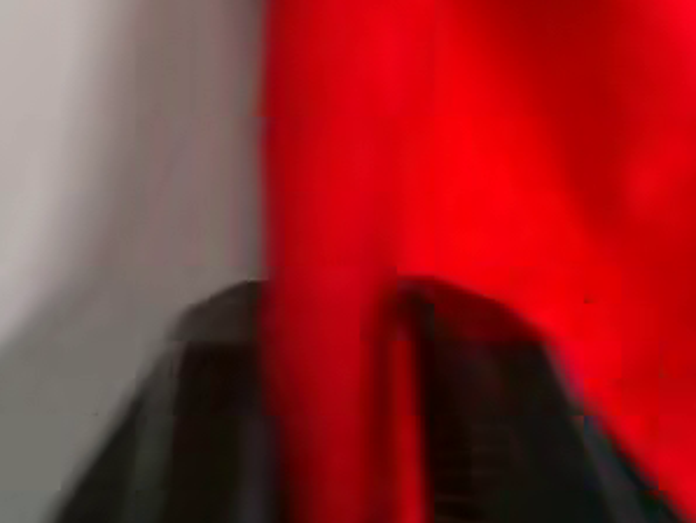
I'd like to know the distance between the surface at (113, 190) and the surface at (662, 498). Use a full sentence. From the surface at (113, 190) to the surface at (662, 498) it is 5.9 cm.
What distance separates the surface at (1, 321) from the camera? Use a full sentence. From the lens, the surface at (1, 321) is about 8.7 cm away.
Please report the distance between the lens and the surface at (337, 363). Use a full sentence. The surface at (337, 363) appears at a camera distance of 7.8 cm.
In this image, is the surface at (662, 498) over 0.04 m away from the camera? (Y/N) Y
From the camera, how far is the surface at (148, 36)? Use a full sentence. From the lens, the surface at (148, 36) is about 9.7 cm away.
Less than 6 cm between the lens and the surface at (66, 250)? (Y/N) N
